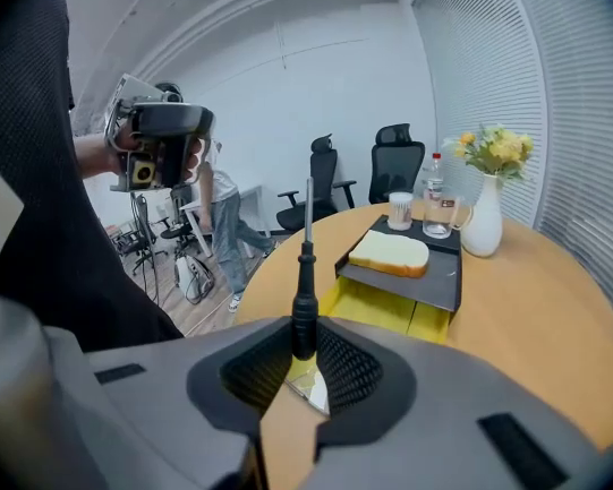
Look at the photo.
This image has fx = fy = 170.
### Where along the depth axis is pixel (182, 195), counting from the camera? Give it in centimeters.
Roughly 219.6 centimeters

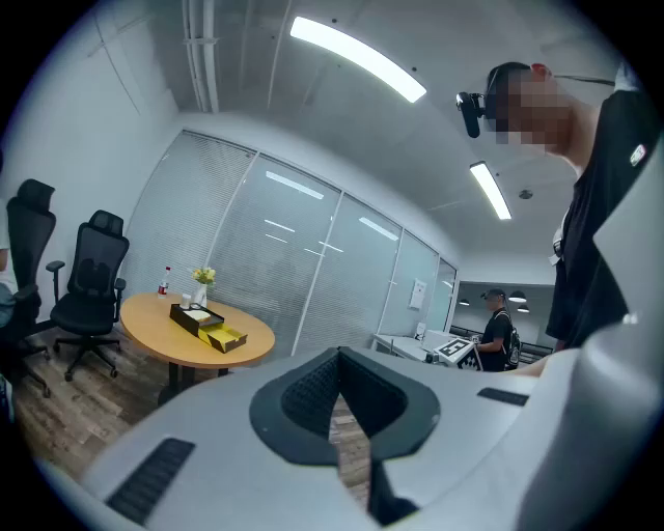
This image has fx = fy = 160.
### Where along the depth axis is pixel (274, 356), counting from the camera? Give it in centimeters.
Roughly 152.3 centimeters

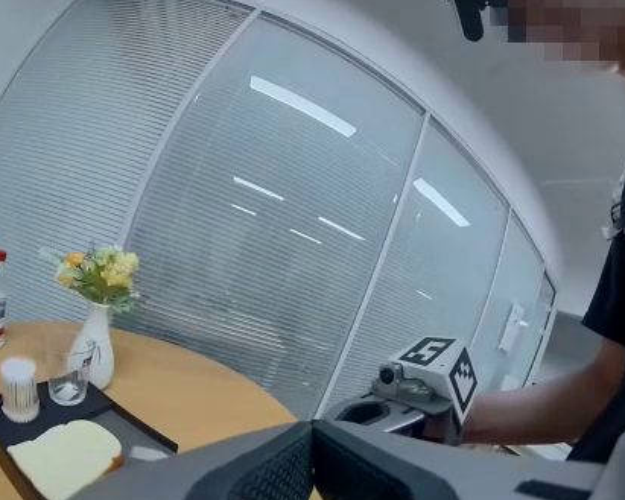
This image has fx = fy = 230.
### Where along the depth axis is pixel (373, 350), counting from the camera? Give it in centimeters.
Roughly 113.5 centimeters

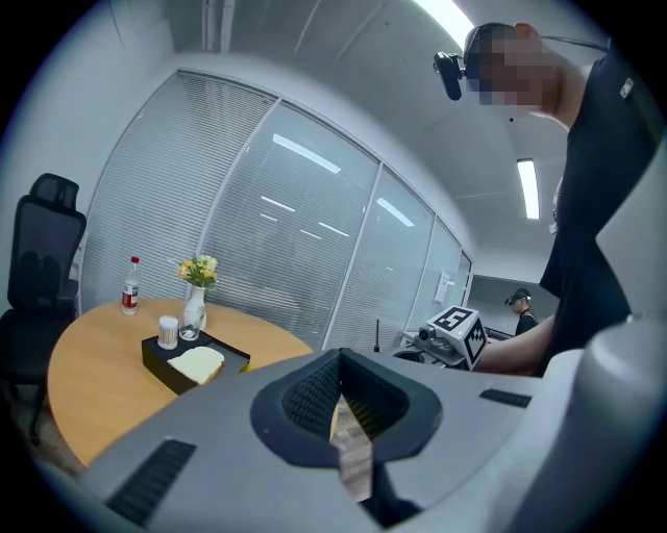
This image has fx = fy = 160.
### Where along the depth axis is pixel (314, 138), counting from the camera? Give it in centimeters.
Roughly 107.5 centimeters

